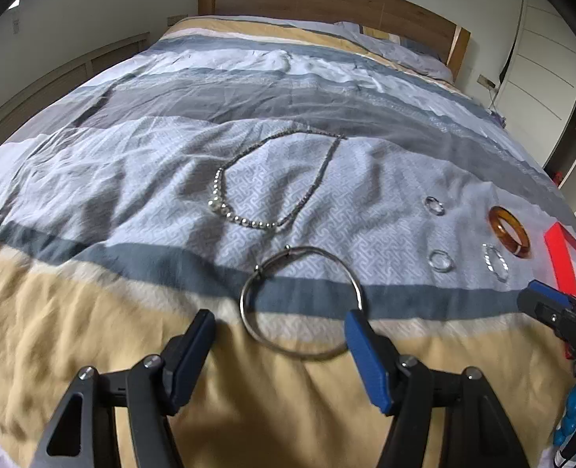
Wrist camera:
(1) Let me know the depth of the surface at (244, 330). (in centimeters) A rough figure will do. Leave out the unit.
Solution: 11
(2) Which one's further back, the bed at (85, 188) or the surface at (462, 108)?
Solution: surface at (462, 108)
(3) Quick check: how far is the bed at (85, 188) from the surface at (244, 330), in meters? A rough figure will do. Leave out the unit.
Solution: 0.18
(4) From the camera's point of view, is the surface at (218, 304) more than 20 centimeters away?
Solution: no
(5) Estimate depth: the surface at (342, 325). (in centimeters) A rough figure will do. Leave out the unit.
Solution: 12
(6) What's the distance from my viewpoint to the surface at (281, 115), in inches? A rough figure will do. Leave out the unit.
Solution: 10
